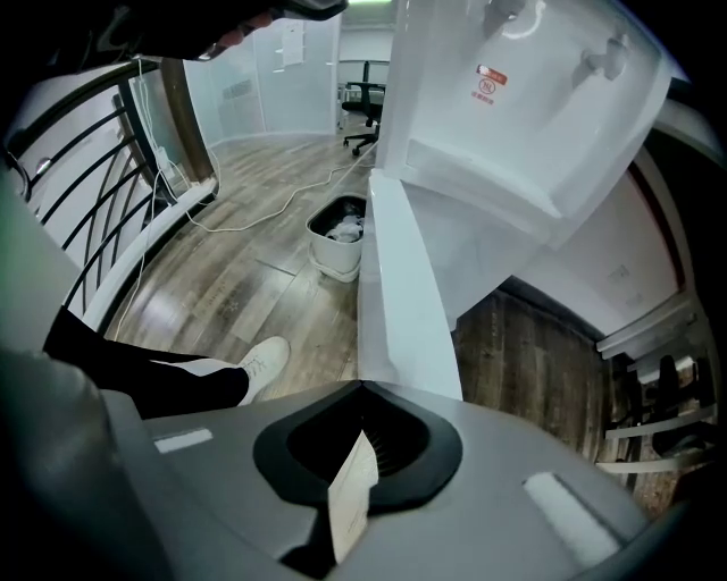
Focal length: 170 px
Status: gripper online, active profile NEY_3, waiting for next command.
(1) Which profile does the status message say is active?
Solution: The active profile is NEY_3.
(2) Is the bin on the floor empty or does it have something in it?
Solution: It has something in it
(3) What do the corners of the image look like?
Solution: Dark, with heavy vignetting
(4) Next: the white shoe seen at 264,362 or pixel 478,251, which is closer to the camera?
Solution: pixel 478,251
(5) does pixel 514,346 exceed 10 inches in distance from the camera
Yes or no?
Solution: yes
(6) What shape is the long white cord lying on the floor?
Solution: Long, thin and curving
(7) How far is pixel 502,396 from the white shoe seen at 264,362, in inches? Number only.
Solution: 28.4
